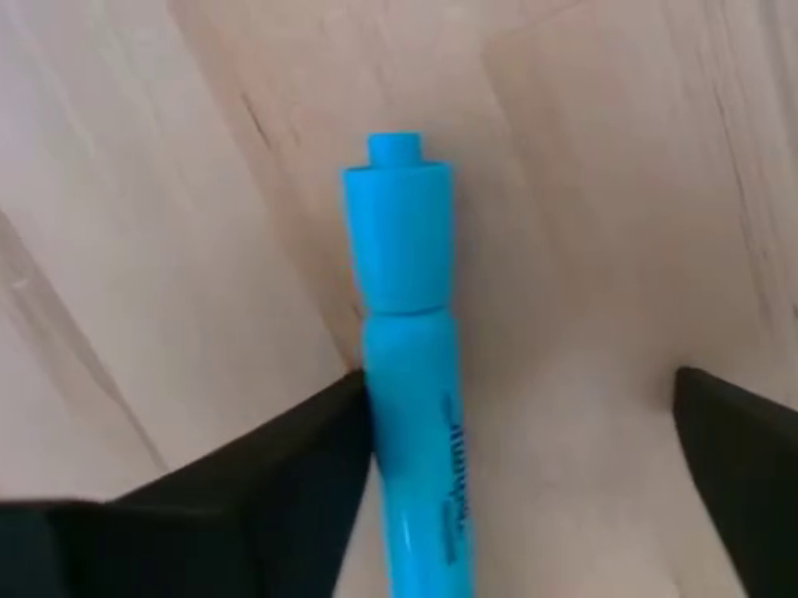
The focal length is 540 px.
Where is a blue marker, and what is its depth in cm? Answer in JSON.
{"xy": [398, 190], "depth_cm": 8.2}
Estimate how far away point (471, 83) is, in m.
0.093
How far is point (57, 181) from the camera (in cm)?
9.7
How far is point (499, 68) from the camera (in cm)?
9.2
